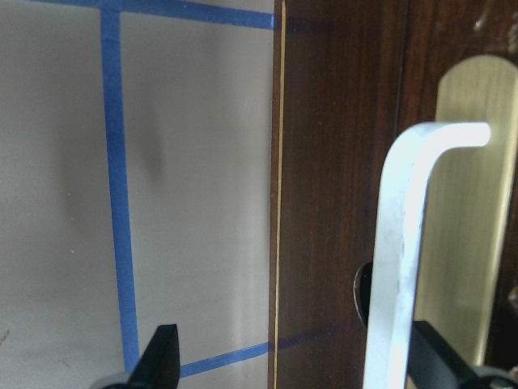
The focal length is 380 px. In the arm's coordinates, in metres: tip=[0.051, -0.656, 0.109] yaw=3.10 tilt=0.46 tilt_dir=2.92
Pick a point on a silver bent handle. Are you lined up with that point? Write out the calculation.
Silver bent handle: at (396, 268)
Spot straight below the gripper: (209, 252)
Offset right in the picture ≈ 0.013 m
Offset up in the picture ≈ 0.042 m, after correcting for the viewing angle (in raw pixels, the point is below the landing spot)
Picture right, in the arm's axes = (cos(yaw), sin(yaw)) = (cos(3.10), sin(3.10)) = (-0.999, 0.042)
Picture up, in the arm's axes = (-sin(yaw), cos(yaw)) = (-0.042, -0.999)
Move = offset right × picture right + offset up × picture up = 0.013 × (-0.999, 0.042) + 0.042 × (-0.042, -0.999) = (-0.015, -0.041) m
Goal = tip + move = (0.051, -0.656) + (-0.015, -0.041) = (0.036, -0.697) m
Length of the move = √((-0.015)² + (-0.041)²) = 0.044 m
Lined up (within 0.02 m)? 0.044 ≥ 0.02, so no
